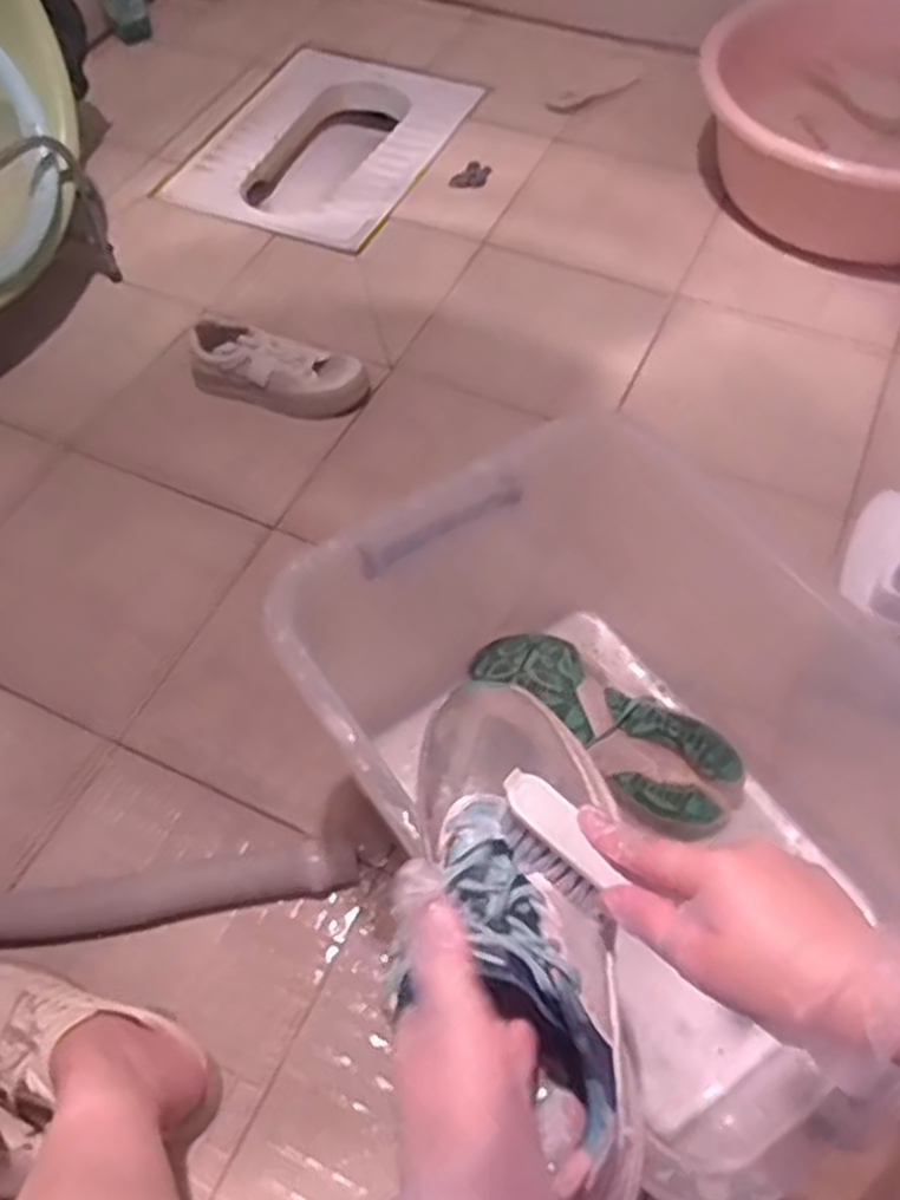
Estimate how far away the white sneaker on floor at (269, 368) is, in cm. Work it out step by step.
Endpoints: (190, 347), (367, 397)
Real span ~ 23.3 cm
Apparent span = sqrt((367 - 190)**2 + (397 - 347)**2) = 184 px
Focal length ~ 900 px
Distance from the camera = focal length * real span / apparent span = 900 * 23.3 / 184 = 114.0 cm
